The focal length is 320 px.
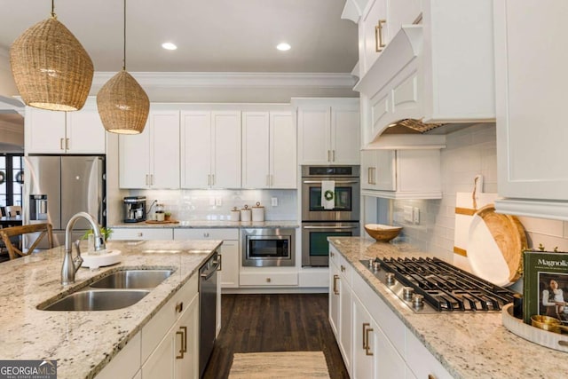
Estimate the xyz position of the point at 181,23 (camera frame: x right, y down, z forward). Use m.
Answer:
(-0.99, -1.60, 3.13)

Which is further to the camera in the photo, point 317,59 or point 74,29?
point 317,59

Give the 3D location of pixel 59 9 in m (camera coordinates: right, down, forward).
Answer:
(-2.00, -1.61, 2.90)

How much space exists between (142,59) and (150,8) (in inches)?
50.4

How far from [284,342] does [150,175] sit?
108 inches

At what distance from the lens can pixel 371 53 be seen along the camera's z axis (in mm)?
1967

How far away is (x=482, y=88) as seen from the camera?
3.70ft

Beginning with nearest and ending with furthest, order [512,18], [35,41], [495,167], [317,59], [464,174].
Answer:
[512,18], [35,41], [495,167], [464,174], [317,59]

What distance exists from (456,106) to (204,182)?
356 cm

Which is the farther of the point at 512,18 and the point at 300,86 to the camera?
the point at 300,86

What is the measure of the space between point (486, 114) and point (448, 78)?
18cm

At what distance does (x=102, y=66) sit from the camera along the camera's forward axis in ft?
13.8

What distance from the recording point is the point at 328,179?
407cm

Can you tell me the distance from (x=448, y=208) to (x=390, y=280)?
89 cm

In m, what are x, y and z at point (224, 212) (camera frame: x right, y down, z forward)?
(-0.86, 0.33, 4.64)

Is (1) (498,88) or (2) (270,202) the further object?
(2) (270,202)

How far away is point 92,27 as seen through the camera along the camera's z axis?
3.24m

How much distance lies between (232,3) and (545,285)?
289 centimetres

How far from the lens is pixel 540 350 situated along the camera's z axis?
37.6 inches

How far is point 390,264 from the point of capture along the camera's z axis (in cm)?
192

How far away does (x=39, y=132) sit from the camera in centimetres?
400

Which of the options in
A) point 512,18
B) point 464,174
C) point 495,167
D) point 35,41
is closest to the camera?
point 512,18

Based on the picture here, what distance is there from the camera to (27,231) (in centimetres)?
250
